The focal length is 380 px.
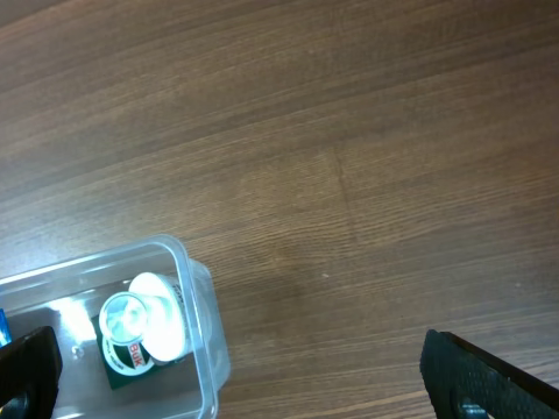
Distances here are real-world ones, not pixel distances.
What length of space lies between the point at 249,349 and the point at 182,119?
0.771 feet

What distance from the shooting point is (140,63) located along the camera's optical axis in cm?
40.5

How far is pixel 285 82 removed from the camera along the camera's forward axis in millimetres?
379

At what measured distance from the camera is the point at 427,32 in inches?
14.69

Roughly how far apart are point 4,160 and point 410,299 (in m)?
0.45

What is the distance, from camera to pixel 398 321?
321 mm

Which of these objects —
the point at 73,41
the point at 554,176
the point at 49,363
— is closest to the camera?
the point at 49,363

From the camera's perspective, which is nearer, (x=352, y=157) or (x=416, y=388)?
(x=416, y=388)

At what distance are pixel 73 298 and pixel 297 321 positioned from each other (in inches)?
8.65

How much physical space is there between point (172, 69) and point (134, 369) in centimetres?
30.0

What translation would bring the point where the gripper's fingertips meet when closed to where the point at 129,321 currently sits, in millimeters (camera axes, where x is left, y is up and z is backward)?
(95, -43, -157)

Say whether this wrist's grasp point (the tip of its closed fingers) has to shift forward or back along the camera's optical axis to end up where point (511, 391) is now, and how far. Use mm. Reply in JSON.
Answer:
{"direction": "back", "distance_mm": 26}

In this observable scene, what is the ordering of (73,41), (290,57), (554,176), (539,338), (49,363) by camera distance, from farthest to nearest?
(73,41)
(290,57)
(554,176)
(539,338)
(49,363)

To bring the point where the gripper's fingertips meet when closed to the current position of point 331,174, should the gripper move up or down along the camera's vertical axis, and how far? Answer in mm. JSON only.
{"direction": "up", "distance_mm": 67}

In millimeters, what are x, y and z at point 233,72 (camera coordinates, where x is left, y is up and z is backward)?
(48, 142, -388)

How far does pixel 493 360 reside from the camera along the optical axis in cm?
7.8

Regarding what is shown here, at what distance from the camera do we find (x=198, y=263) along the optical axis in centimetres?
34.7

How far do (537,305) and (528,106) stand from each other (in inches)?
6.72

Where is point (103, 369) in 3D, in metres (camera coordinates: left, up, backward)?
(0.165, -0.150, -0.340)

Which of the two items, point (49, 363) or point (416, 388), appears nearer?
point (49, 363)

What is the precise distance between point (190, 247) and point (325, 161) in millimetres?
151

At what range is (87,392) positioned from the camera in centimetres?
33.6

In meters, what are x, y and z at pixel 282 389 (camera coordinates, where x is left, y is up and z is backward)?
(-0.002, -0.152, -0.320)

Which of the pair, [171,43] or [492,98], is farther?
[171,43]

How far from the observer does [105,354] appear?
31.1 cm

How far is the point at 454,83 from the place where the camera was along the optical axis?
35.9cm

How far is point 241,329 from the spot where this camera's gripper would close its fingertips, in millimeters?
251
